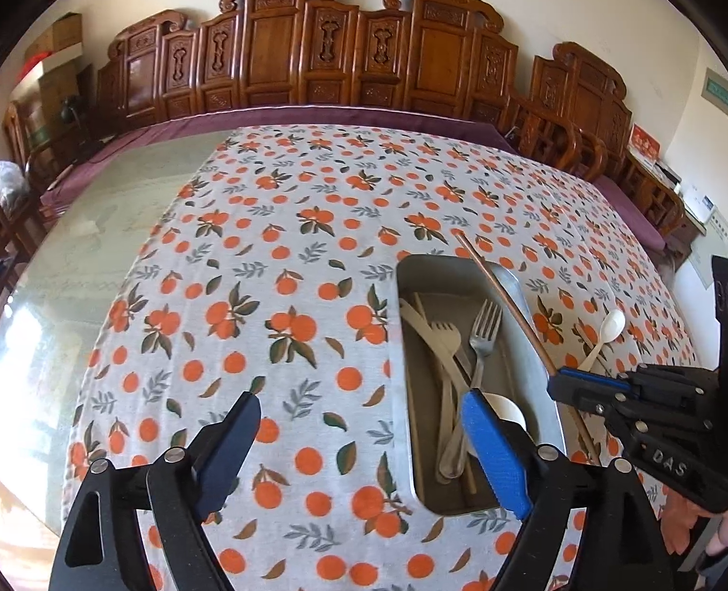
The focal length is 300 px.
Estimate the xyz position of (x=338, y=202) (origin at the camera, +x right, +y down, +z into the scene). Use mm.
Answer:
(-35, -128, 388)

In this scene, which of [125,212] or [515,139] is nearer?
[125,212]

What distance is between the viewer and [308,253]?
322mm

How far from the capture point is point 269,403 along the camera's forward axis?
0.708 ft

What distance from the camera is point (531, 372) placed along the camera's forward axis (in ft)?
0.71

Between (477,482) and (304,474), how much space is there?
0.14 meters

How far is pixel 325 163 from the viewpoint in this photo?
1.498 ft

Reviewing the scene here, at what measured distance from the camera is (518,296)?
0.813ft

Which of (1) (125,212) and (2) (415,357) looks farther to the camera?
(1) (125,212)

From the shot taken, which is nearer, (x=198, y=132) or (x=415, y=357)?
(x=415, y=357)

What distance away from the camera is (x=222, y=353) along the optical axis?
0.24 m

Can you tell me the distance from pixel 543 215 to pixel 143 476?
58.6cm

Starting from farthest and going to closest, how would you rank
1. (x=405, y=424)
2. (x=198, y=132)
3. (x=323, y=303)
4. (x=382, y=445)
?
(x=198, y=132), (x=323, y=303), (x=382, y=445), (x=405, y=424)

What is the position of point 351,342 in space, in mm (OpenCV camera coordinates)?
(-11, 42, 258)

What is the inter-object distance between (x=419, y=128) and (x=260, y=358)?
3.211ft

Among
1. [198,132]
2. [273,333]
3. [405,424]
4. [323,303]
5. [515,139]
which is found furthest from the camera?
[515,139]

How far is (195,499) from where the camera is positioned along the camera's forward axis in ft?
0.19

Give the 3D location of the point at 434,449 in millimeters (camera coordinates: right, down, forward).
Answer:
(56, 120, 204)

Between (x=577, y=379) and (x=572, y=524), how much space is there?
17.5cm

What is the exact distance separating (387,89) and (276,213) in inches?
40.48

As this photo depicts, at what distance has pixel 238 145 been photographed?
501 millimetres

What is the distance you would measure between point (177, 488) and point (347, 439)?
0.17 metres

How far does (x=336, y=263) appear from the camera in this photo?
0.32 meters
